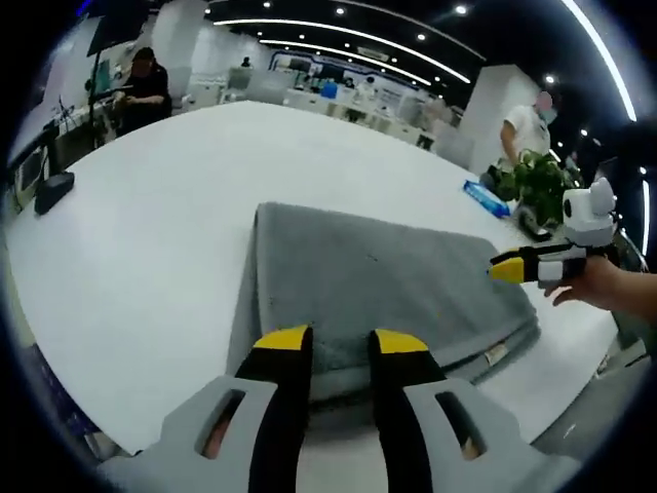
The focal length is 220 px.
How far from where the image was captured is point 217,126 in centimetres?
43.8

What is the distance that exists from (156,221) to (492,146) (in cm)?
357.1

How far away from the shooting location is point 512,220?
58.3 centimetres

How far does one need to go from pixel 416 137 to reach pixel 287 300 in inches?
114.14

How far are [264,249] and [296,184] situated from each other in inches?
6.52

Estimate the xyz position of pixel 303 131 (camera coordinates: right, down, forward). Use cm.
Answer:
(-9.3, -29.5, 54.6)

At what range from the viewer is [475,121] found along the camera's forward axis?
280.1 cm

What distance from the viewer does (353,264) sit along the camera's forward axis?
152mm

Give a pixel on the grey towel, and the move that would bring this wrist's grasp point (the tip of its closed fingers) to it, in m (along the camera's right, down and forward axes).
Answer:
(380,277), offset (0.033, -0.023, 0.026)

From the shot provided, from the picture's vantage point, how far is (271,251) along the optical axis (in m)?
0.143

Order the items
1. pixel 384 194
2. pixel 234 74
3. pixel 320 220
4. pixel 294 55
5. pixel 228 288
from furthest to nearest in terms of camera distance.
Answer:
pixel 294 55, pixel 234 74, pixel 384 194, pixel 320 220, pixel 228 288

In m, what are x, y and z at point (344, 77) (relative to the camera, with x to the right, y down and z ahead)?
(0.182, -4.089, 4.431)

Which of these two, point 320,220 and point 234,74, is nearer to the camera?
point 320,220

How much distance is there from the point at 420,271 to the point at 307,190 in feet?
0.590

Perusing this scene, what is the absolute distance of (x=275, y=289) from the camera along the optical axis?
0.126 metres

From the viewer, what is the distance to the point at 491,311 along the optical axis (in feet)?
0.545

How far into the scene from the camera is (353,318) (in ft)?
0.397

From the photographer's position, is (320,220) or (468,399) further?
(320,220)
